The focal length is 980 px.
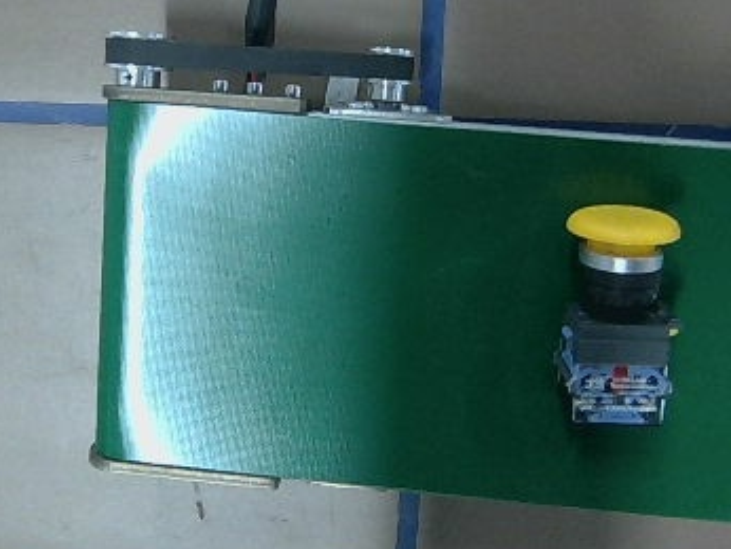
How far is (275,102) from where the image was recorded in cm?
36.7

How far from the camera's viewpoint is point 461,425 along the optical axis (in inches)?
15.59

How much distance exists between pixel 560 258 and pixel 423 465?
0.322ft

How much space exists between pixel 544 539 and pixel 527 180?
0.20m

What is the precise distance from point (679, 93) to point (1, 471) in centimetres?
36.5

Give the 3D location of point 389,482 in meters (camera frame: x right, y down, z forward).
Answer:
(0.009, 0.083, 0.400)

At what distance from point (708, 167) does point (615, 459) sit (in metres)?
0.12

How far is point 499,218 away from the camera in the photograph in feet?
1.25

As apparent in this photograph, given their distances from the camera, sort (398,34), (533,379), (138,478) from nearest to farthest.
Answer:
(533,379) < (398,34) < (138,478)

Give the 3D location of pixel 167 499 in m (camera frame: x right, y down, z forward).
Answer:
(-0.097, 0.111, 0.480)

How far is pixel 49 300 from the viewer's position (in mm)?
458

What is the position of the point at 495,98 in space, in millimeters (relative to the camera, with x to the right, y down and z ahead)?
(57, -78, 439)

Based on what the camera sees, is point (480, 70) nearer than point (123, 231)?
No

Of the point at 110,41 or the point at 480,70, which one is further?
the point at 480,70

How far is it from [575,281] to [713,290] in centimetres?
5.1

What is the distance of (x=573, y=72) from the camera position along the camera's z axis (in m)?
0.44

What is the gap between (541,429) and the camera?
39.7 centimetres

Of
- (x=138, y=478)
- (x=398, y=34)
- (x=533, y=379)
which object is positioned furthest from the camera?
(x=138, y=478)

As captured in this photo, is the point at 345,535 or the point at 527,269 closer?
the point at 527,269

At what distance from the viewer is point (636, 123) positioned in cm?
44.3

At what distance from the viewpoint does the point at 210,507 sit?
0.48 metres

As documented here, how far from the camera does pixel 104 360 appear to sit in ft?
1.29

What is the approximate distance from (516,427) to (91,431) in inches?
8.17
